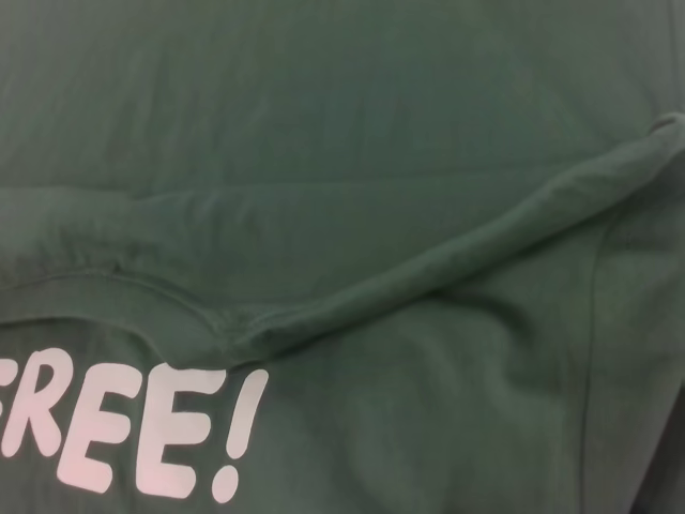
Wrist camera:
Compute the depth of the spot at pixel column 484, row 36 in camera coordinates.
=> The distance between the camera and the spot at pixel column 484, row 36 comes out to 289 millimetres.
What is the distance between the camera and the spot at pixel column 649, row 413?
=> As far as I can tell, the spot at pixel column 649, row 413 is 206 millimetres from the camera.
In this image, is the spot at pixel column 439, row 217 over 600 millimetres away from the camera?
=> No
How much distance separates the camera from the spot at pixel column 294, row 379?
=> The distance between the camera and the spot at pixel column 294, row 379 comes out to 256 millimetres.
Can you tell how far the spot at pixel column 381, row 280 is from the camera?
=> The depth at the spot at pixel column 381, row 280 is 253 millimetres.
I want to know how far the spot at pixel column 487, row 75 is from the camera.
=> The z-distance from the camera to the spot at pixel column 487, row 75 is 280 millimetres.
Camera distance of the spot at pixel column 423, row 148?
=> As far as I can tell, the spot at pixel column 423, row 148 is 278 millimetres from the camera.
